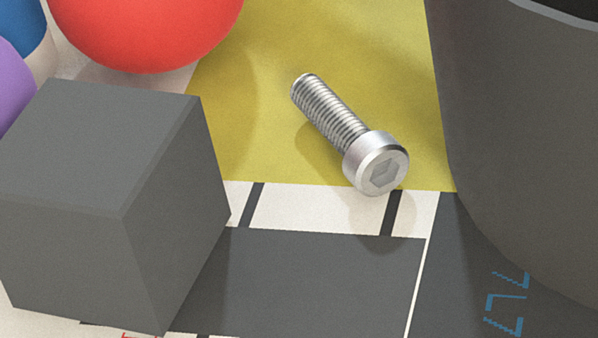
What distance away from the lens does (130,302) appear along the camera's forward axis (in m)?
0.362

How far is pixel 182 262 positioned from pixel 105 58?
0.310 ft

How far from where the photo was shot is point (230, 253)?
0.391 meters

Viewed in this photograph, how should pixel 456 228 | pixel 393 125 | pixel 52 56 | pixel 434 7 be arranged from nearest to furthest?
1. pixel 434 7
2. pixel 456 228
3. pixel 393 125
4. pixel 52 56

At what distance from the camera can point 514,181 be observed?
0.344 metres

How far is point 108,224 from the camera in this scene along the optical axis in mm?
341

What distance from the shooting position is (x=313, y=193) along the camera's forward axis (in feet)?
1.324

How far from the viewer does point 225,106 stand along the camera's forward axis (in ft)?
1.448

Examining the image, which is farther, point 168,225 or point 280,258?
point 280,258

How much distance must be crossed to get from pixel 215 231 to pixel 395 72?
3.54 inches

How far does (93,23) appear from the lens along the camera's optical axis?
425mm

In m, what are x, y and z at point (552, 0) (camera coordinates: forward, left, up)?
(0.449, -0.085, 0.057)

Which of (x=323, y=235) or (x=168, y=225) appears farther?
(x=323, y=235)

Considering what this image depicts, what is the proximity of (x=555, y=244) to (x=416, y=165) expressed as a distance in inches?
2.75

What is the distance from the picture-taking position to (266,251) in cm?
38.9

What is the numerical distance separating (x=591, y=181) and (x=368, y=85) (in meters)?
0.130

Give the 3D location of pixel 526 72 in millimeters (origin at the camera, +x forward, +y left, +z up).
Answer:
(311, -53, 23)
